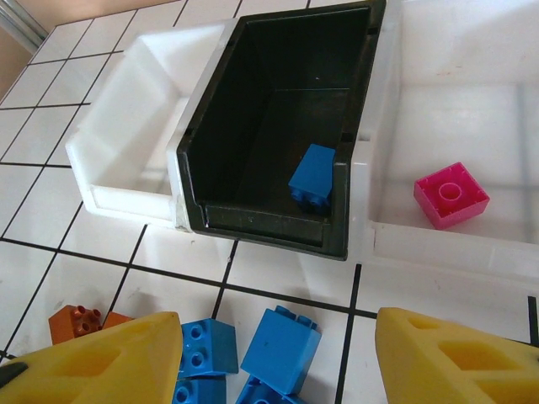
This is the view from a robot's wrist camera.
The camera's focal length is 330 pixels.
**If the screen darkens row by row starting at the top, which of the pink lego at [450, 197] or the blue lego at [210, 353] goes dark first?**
the pink lego

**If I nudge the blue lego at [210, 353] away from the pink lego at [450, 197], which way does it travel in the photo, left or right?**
left

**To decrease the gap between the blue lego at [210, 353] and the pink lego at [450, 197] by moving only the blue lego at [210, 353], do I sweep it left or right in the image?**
right

